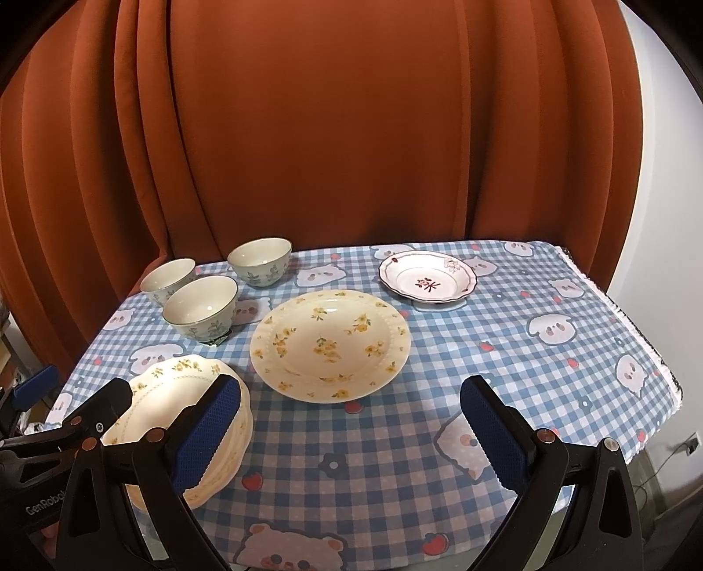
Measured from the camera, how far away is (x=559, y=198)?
554 millimetres

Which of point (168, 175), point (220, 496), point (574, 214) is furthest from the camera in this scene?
point (574, 214)

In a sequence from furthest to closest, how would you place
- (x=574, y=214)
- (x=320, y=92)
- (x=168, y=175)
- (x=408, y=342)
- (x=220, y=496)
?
(x=574, y=214) → (x=168, y=175) → (x=320, y=92) → (x=408, y=342) → (x=220, y=496)

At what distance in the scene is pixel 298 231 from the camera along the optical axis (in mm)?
599

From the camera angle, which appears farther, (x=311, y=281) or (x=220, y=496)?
(x=311, y=281)

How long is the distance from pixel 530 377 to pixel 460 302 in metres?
0.186

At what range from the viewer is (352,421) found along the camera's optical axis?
0.278 metres

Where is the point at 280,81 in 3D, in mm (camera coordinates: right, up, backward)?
(-133, 424, -379)

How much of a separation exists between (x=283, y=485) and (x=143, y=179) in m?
0.625

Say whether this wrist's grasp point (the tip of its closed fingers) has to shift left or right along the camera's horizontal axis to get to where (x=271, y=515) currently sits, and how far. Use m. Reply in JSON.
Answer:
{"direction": "left", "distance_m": 0.075}

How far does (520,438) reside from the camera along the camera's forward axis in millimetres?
62

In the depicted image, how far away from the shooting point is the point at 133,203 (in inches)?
20.39

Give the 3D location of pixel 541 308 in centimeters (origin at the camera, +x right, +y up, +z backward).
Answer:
(36.2, -1.4, -41.6)

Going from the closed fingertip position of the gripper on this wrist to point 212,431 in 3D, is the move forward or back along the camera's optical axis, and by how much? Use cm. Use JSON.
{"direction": "back", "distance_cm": 5.0}

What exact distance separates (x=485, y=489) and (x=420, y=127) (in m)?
0.600

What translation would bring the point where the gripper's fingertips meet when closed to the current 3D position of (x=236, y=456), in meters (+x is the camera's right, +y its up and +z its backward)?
(-0.109, -0.111, -0.081)

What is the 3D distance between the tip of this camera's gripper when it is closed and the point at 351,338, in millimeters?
247

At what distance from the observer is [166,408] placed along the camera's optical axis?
0.269 meters

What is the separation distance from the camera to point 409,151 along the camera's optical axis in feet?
1.610

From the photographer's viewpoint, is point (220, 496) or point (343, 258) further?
point (343, 258)

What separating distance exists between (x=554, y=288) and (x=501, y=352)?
28.0 centimetres

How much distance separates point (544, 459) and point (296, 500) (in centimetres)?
23.5

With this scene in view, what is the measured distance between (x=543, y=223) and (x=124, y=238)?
1168 millimetres

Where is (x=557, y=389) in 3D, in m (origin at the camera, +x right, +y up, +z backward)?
(0.283, -0.121, -0.274)

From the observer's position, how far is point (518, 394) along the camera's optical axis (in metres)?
0.281

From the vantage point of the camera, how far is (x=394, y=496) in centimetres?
20.4

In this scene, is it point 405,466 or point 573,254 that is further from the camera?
point 573,254
